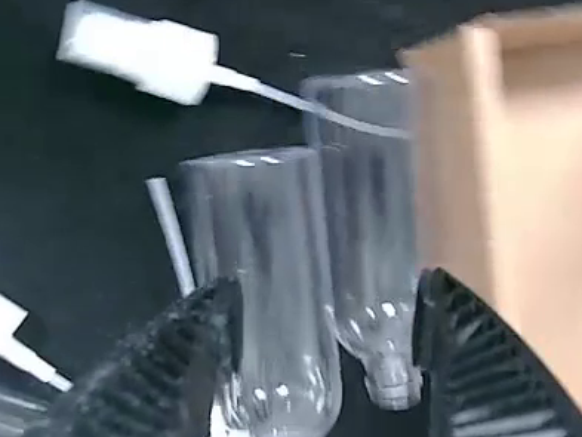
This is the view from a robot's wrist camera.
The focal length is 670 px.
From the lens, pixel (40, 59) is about 0.22 m away.
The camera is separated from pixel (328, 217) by 0.24 m.
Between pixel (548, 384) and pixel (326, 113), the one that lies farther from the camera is pixel (326, 113).
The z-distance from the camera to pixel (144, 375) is 0.11 m.
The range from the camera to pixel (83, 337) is 0.23 m.
